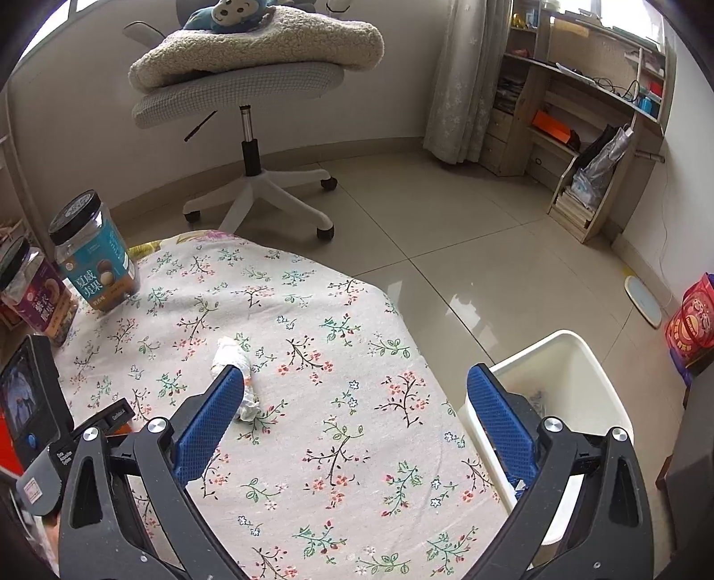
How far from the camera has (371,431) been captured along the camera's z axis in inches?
8.83

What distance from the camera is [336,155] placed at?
1.22 m

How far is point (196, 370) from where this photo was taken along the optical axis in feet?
0.82

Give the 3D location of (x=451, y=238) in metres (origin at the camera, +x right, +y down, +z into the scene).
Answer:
(0.311, -0.177, 0.859)

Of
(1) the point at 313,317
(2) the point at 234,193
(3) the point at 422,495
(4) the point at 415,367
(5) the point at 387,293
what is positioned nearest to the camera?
(3) the point at 422,495

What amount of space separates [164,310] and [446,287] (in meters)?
0.64

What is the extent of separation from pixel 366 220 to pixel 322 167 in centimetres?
46.9

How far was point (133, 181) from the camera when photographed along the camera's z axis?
0.82 meters

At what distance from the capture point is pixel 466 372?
551mm

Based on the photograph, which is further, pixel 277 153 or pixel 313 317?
pixel 277 153

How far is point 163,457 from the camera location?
0.05 metres

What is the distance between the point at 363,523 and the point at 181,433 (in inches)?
7.49

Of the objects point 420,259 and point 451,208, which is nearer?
point 420,259

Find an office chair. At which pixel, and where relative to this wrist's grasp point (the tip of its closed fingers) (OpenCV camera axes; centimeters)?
(250,89), offset (-20.5, -42.2, 26.3)

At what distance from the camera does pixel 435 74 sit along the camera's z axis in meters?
1.01

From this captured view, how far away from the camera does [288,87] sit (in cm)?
42.0

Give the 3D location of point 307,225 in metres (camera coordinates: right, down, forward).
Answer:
(-0.158, -0.209, 0.852)

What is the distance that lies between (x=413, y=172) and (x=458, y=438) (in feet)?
3.87

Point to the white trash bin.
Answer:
(580, 357)

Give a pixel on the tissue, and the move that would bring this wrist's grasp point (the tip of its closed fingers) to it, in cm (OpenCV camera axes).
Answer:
[228, 353], offset (-12.5, 2.3, 11.1)
